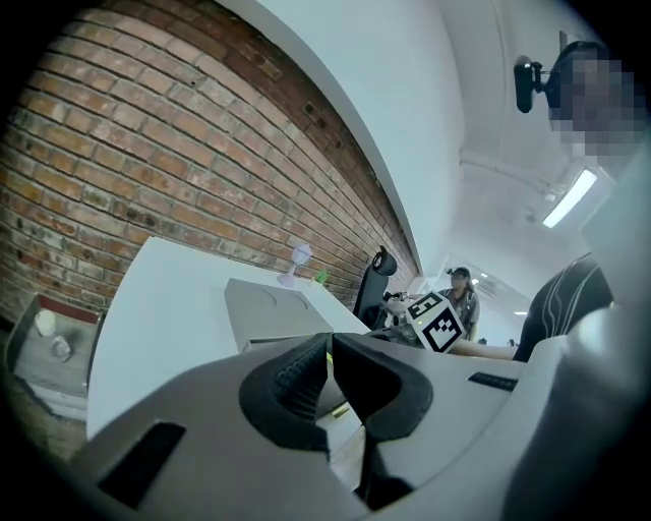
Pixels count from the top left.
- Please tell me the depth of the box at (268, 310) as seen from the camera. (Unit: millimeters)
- About 308 millimeters.
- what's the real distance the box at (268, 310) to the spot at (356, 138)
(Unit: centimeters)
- About 69.2 centimeters.
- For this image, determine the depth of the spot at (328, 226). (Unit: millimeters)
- About 733 millimeters.
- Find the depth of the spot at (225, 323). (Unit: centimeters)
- About 26.2 centimeters.
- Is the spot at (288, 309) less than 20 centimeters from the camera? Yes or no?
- No.
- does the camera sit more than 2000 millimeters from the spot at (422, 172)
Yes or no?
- No.
